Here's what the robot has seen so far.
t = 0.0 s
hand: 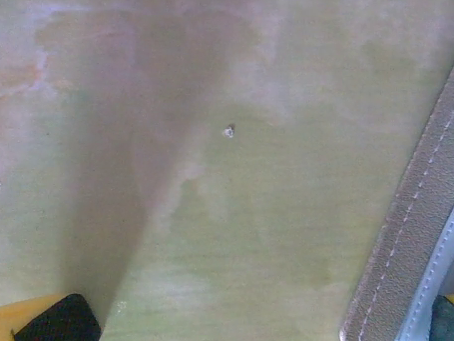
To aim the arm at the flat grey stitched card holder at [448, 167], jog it 1.8 inches to the right and 1.1 inches up.
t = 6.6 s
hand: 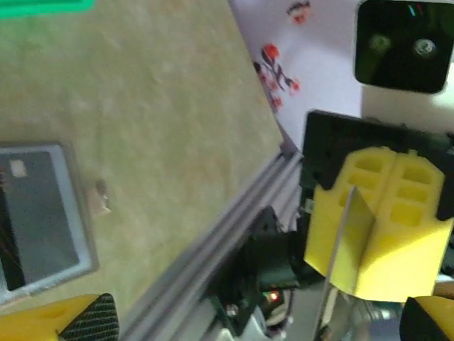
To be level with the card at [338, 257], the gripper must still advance 1.2 inches.
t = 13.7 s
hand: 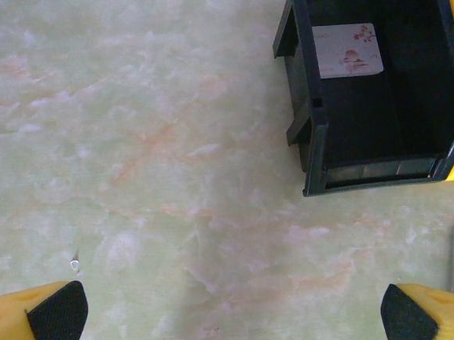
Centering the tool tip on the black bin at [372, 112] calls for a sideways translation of 5.0 inches to the right.
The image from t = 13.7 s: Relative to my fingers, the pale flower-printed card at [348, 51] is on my right.
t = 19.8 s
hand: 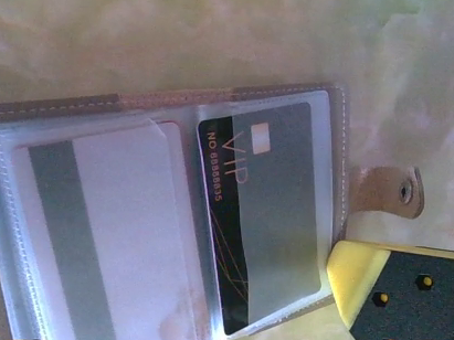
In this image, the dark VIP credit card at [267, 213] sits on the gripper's right.
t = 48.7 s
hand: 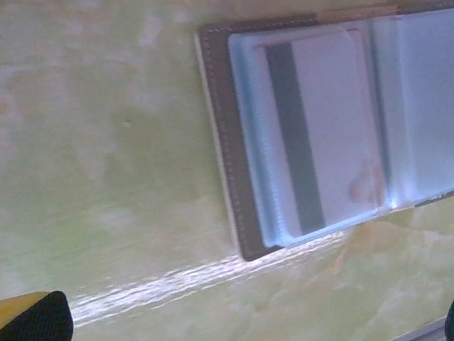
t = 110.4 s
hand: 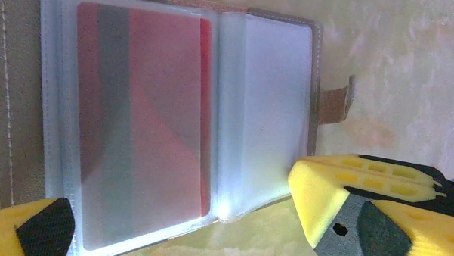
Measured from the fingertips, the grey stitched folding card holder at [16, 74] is 2.9 inches away.
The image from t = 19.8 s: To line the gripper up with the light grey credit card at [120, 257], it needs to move 1.4 inches to the left.
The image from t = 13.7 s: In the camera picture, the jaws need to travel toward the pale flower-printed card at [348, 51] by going up.
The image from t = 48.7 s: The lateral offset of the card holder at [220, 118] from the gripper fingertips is 0.7 inches to the left.
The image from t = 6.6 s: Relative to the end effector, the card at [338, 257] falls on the right.
